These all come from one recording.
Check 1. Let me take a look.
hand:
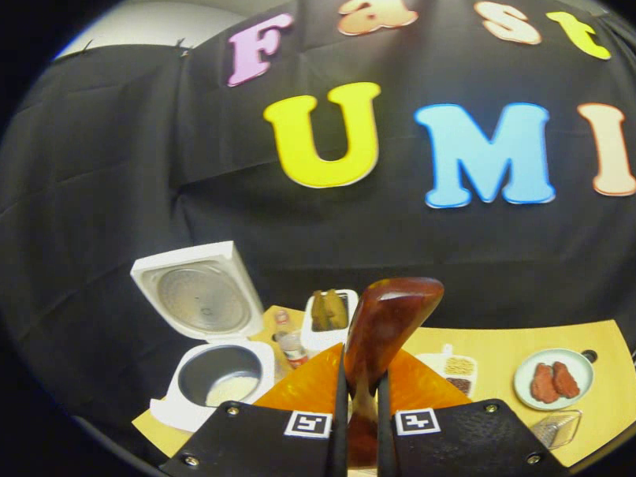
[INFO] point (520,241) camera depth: 50.1 cm
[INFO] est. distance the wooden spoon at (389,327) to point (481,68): 70.7 cm
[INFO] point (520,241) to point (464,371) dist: 39.8 cm
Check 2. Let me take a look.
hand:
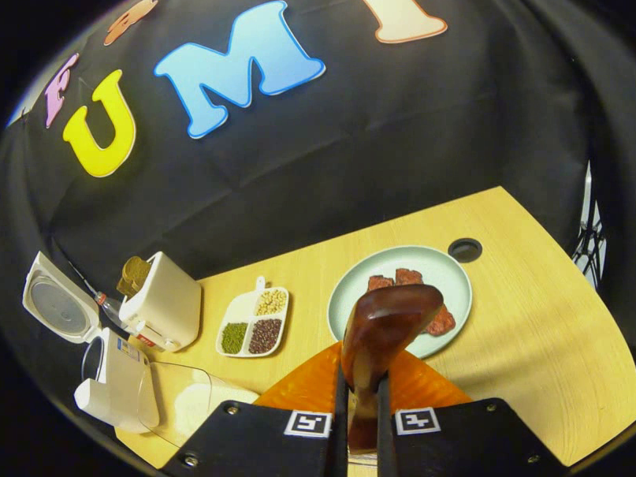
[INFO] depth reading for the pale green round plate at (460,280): 28.9 cm
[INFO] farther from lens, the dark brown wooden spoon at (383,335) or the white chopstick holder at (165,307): The white chopstick holder
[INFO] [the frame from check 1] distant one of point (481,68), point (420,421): Point (481,68)
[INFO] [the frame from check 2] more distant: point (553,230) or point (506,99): Point (553,230)
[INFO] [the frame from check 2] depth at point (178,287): 52.6 cm
